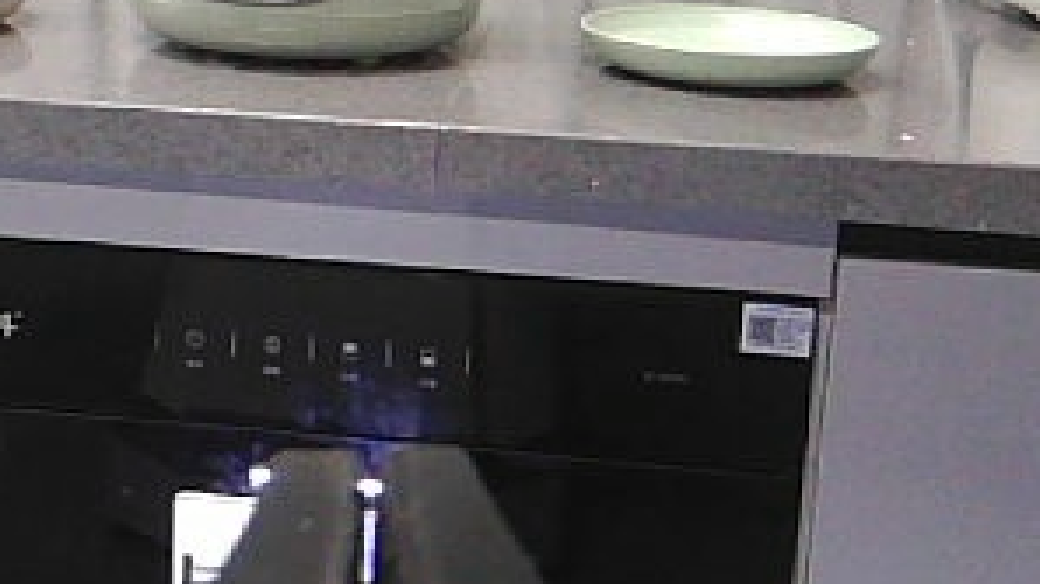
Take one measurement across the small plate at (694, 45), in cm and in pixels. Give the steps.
Real size ≈ 18.2 cm
Edges: (593, 45), (877, 45)
Size in the image = 877 - 593 = 284 px
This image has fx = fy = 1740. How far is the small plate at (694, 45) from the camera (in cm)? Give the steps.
Distance from the camera = focal length · real size / size in the image = 1740 · 18.2 / 284 = 111.5 cm
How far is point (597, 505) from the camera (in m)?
1.04
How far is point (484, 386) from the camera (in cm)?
103.0
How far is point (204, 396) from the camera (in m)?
1.06
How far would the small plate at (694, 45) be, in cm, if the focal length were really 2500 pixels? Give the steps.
Distance from the camera = focal length · real size / size in the image = 2500 · 18.2 / 284 = 160.2 cm
